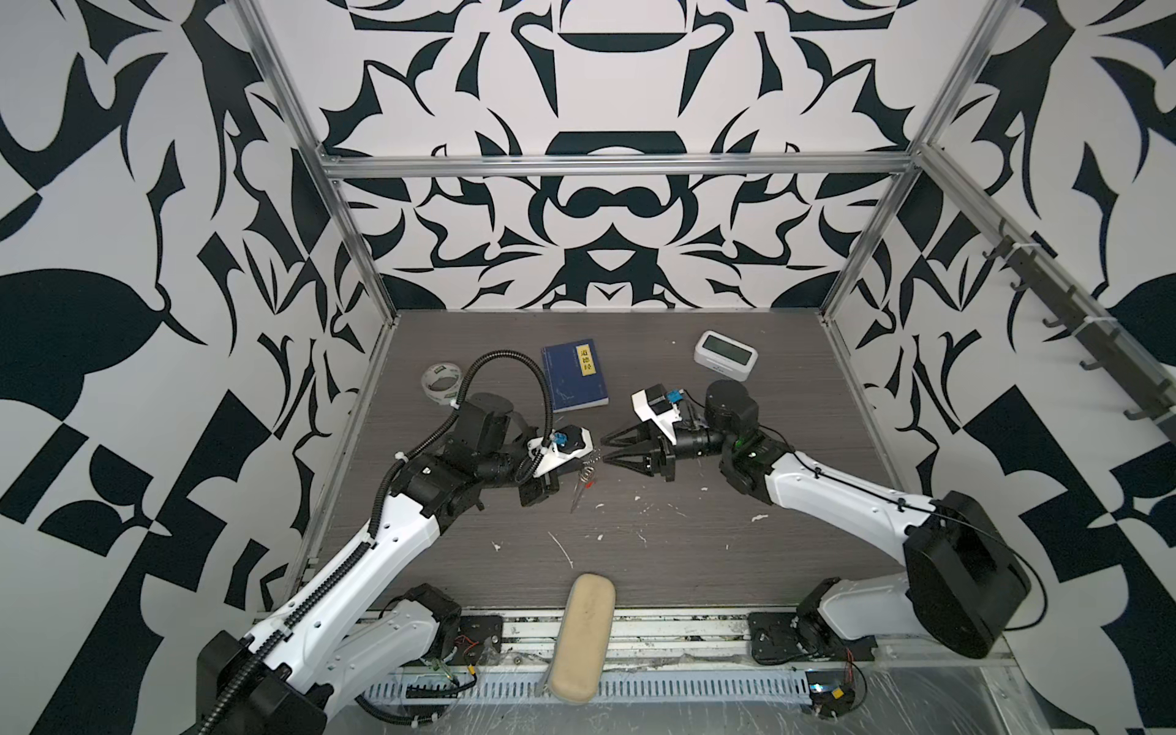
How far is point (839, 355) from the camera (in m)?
1.197
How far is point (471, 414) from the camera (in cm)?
56.7
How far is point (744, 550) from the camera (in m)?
0.852
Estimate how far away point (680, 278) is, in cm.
119.8
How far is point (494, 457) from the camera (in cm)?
61.6
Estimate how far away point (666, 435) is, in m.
0.653
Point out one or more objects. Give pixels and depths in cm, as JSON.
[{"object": "beige wrist rest pad", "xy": [583, 642], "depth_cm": 72.5}, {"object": "blue book", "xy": [573, 367], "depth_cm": 110.7}, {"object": "white digital clock", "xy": [737, 359], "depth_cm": 107.5}]
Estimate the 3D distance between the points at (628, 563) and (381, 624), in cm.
41.9
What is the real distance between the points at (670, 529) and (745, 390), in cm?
37.6
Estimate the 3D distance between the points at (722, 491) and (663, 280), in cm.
54.6
